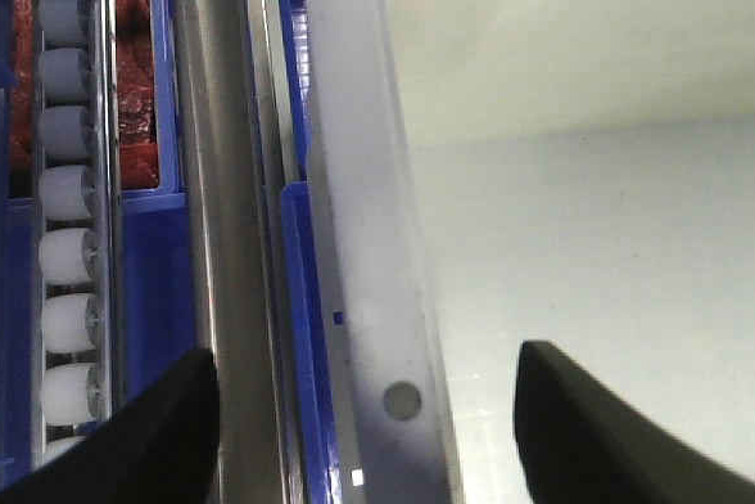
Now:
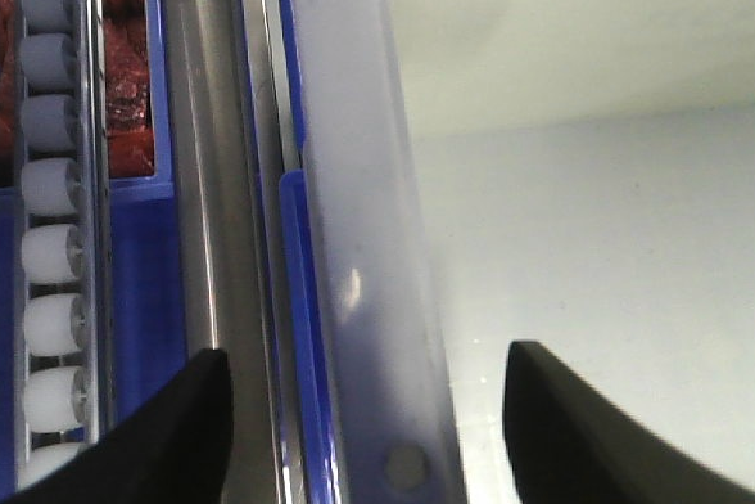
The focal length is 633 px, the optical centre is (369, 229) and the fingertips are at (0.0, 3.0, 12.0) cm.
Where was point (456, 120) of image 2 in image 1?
[450, 131]
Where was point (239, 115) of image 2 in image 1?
[244, 127]
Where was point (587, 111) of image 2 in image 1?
[574, 123]
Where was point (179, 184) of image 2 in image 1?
[189, 191]
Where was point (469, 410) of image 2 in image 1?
[462, 404]
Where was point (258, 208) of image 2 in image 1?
[263, 217]
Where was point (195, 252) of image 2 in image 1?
[204, 256]
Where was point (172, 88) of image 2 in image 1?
[182, 101]
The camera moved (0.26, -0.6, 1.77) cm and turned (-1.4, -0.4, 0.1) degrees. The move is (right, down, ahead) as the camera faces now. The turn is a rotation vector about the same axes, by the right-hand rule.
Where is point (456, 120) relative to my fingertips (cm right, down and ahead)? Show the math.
Match in image 1: (450, 131)
Lens distortion: small
Corrected for the turn = (450, 131) rotated by (1.4, 0.4, -0.1) degrees = (455, 115)
Parallax in y = 115 - 120 = -5 px, too small to triangulate
Depth: about 31.3 cm
Right of the camera = (x - centre x) * depth / focal length = (456 - 369) * 31.3 / 633 = 4.3 cm
Down from the camera = (y - centre y) * depth / focal length = (120 - 229) * 31.3 / 633 = -5.4 cm
From the fingertips = (right, down, depth) - fingertips = (4.3, -5.4, 31.3) - (0.0, 3.0, 12.0) = (4.3, -8.4, 19.3) cm
Would the fingertips close on that exact spot? no
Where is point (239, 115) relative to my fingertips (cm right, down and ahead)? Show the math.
Match in image 1: (244, 127)
Lens distortion: small
Corrected for the turn = (244, 127) rotated by (1.4, 0.4, -0.1) degrees = (248, 111)
Parallax in x = 248 - 239 = 9 px, too small to triangulate
Depth: about 32.1 cm
Right of the camera = (x - centre x) * depth / focal length = (239 - 369) * 32.1 / 633 = -6.6 cm
Down from the camera = (y - centre y) * depth / focal length = (115 - 229) * 32.1 / 633 = -5.8 cm
From the fingertips = (right, down, depth) - fingertips = (-6.6, -5.8, 32.1) - (0.0, 3.0, 12.0) = (-6.6, -8.8, 20.1) cm
Would the fingertips close on that exact spot? no
